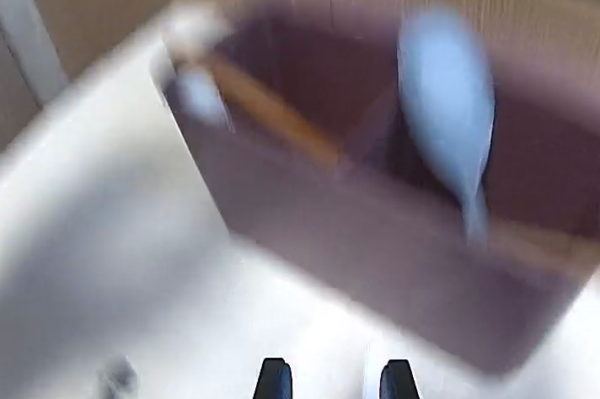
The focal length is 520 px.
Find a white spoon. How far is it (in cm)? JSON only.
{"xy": [447, 92], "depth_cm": 18.2}
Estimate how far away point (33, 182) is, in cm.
32.8
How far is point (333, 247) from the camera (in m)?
0.205
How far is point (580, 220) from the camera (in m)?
0.201
